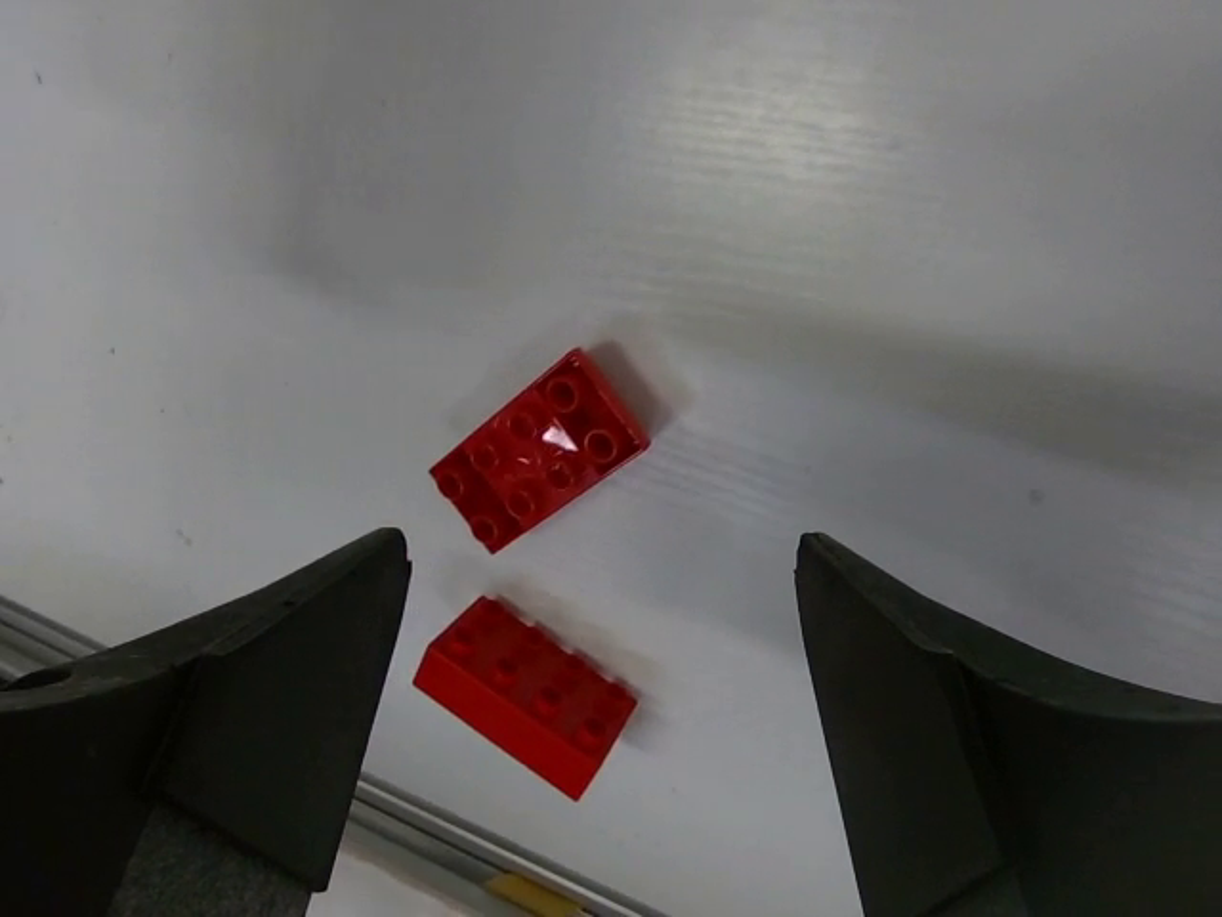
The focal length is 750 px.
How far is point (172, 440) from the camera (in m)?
0.29
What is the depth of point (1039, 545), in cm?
17.9
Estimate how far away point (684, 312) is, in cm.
19.2
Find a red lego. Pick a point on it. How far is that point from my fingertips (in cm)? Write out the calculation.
Where the fingertips would meet: at (598, 549), depth ≈ 14.9 cm
Red lego: at (537, 698), depth ≈ 22.3 cm
Forward = object depth - fingertip depth = 22.3 - 14.9 = 7.4 cm
Right of the fingertips ≈ -2.1 cm
Down from the fingertips ≈ 5.4 cm
Total distance = √(forward² + right² + down²) = √(7.4² + (-2.1)² + 5.4²) = 9.4 cm
